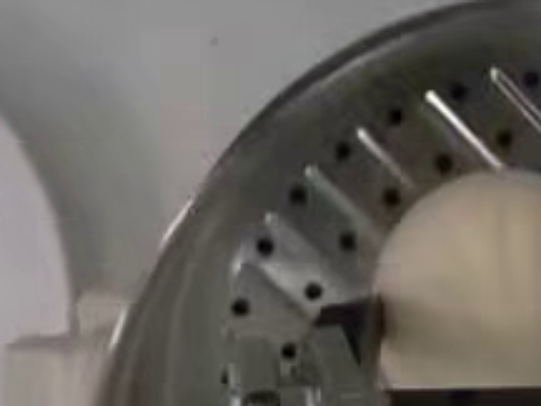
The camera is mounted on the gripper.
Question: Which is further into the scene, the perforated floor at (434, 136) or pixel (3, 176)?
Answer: pixel (3, 176)

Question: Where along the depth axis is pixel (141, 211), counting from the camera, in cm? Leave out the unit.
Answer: 47.7

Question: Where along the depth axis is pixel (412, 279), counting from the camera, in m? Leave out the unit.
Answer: 0.237

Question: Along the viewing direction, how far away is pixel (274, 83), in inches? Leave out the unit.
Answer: 17.9

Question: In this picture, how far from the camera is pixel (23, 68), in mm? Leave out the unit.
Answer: 466

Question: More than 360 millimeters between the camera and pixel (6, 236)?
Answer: Yep.

